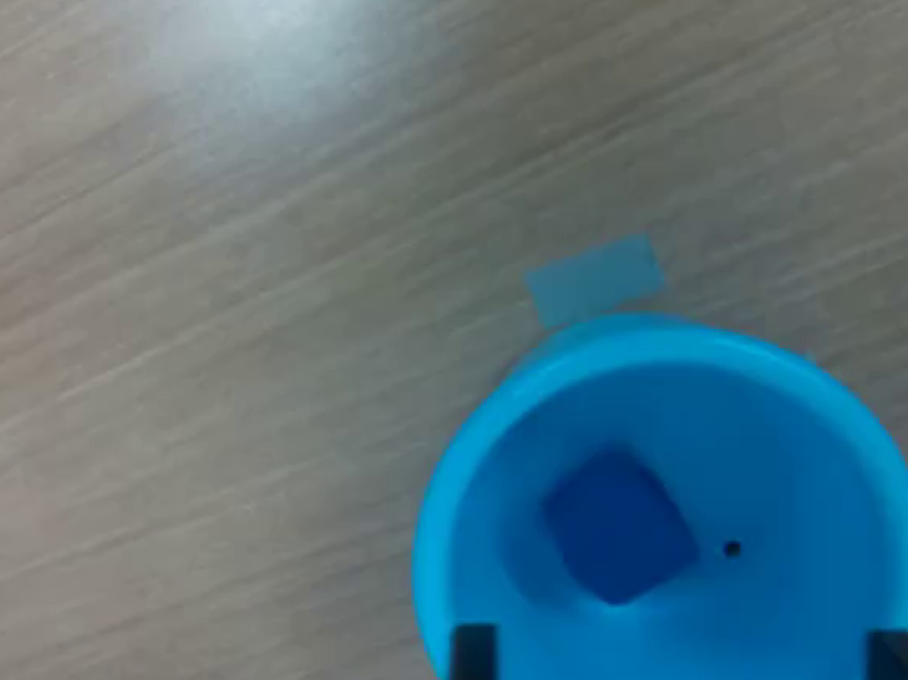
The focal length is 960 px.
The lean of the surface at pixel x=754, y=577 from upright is 20 degrees.
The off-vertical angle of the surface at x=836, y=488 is 5 degrees.
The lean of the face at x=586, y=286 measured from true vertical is 85 degrees.
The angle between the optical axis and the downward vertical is 13 degrees.
